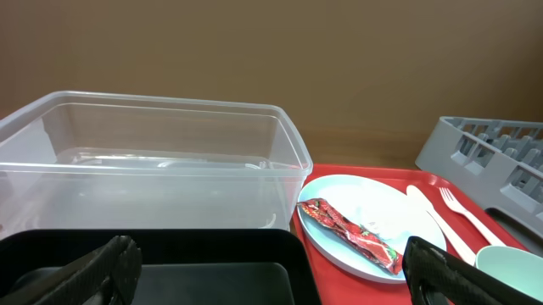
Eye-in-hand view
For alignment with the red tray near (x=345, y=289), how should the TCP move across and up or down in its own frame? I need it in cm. Right by 7.5 centimeters, down by 17.5 centimeters.
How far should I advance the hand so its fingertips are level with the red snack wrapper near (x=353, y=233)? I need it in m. Approximately 0.184 meters.
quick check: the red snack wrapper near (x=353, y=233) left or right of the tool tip Right.
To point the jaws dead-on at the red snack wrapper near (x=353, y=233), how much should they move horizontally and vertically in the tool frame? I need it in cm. Right by 9.8 centimeters, down by 16.0 centimeters.
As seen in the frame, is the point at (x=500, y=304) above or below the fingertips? Below.
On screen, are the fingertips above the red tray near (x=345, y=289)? Yes.
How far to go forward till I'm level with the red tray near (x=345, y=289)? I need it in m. Approximately 0.119 meters.
